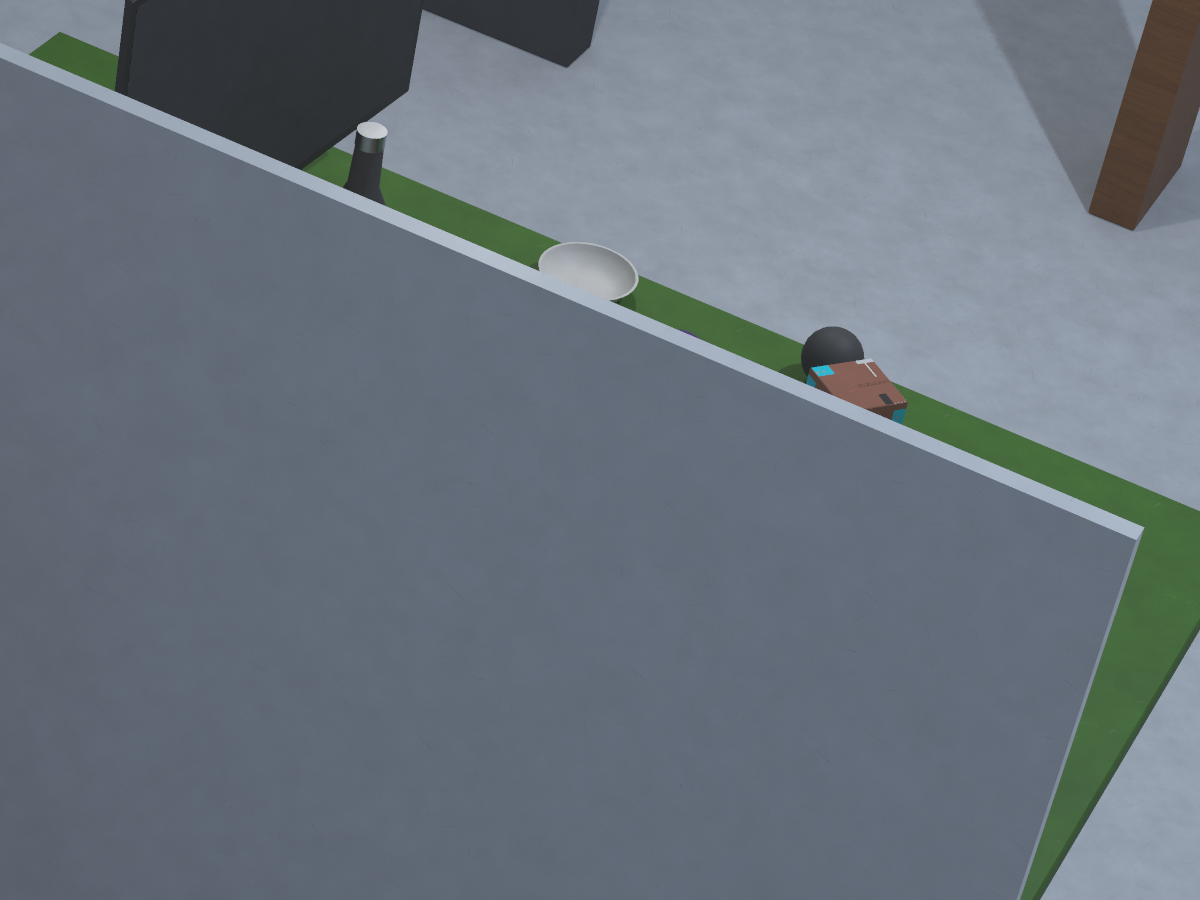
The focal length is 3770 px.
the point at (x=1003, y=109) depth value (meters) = 5.97
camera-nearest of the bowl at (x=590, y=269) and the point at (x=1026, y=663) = point at (x=1026, y=663)
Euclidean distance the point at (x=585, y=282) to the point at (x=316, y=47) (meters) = 0.41
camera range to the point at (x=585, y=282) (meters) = 4.05
